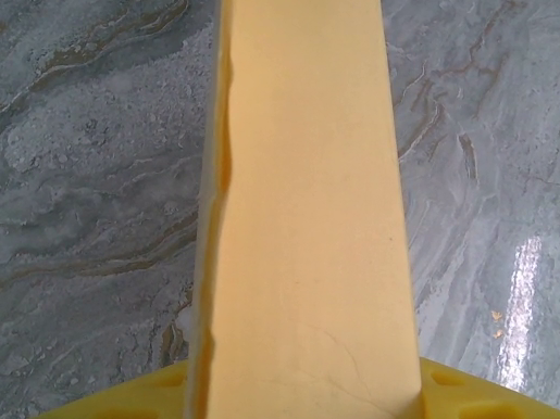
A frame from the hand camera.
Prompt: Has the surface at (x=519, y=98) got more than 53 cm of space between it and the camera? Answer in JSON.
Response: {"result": false}

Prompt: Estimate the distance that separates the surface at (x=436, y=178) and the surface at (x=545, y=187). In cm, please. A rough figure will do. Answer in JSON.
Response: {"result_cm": 5}

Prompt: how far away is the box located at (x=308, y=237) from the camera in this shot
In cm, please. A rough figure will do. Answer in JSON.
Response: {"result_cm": 7}

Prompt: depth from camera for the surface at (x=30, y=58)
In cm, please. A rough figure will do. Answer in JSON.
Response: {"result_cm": 23}

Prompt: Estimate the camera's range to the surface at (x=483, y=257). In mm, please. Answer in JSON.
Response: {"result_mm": 189}

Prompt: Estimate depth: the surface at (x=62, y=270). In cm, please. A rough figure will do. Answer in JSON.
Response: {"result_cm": 19}

